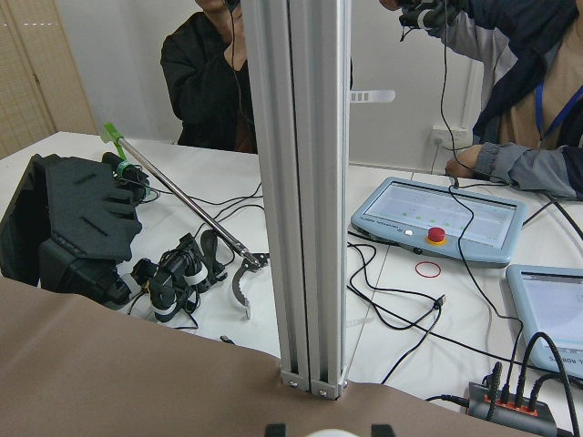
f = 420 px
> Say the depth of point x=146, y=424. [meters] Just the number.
0.429
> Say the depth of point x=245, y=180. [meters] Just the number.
1.073
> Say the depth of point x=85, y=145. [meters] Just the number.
1.308
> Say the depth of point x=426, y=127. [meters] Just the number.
2.196
